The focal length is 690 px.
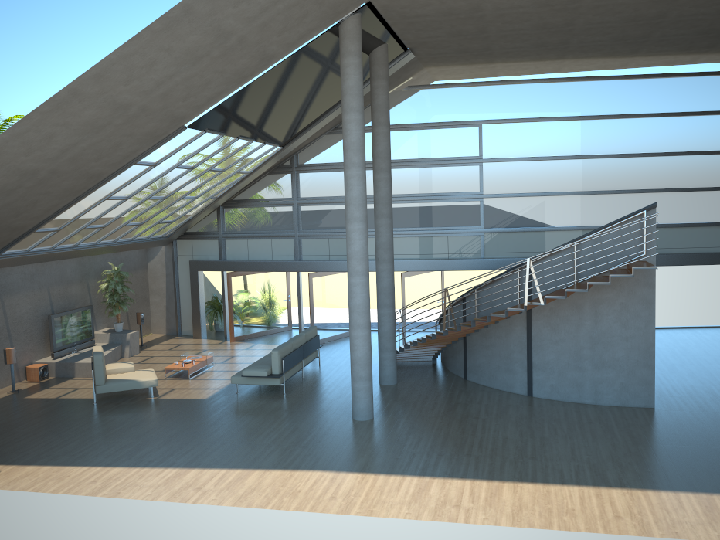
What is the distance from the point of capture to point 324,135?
18.2 metres

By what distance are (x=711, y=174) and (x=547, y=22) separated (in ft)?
22.7

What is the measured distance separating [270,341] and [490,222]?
6893 millimetres

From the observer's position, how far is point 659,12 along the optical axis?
1255 cm

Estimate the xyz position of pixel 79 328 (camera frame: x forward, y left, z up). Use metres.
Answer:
(17.06, 6.92, -1.45)

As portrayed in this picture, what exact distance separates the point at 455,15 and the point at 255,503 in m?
8.91

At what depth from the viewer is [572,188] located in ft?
56.3

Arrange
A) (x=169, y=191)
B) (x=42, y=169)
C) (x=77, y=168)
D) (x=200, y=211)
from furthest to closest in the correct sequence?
(x=200, y=211) → (x=169, y=191) → (x=77, y=168) → (x=42, y=169)

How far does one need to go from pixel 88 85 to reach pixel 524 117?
11.3 m

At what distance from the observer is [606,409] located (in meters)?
12.1

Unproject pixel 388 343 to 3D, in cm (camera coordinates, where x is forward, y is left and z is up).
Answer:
(1416, -58, -152)

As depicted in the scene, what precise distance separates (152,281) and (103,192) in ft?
26.3

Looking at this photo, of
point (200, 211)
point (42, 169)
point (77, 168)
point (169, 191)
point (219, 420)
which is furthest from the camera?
point (200, 211)

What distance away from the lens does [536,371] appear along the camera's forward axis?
12.9 meters

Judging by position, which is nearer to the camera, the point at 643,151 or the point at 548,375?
the point at 548,375

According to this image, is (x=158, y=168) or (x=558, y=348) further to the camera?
(x=158, y=168)

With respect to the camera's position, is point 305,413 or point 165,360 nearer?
point 305,413

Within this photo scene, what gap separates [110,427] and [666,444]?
9193 millimetres

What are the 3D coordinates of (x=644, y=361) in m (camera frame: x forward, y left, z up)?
(12.06, -5.04, -1.63)

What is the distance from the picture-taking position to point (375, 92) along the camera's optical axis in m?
13.7

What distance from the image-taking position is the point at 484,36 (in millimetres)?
14048

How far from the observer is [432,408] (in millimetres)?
12569

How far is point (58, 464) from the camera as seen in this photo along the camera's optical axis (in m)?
10.4
